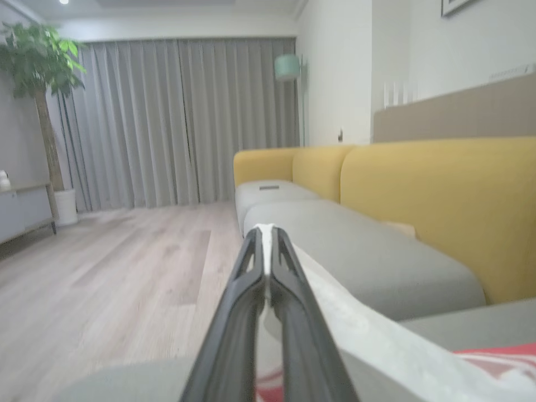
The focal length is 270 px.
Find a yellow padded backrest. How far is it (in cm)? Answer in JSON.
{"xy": [507, 201], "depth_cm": 66.0}
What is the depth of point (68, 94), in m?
2.675
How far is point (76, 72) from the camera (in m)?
3.214
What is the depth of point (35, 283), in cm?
153.9
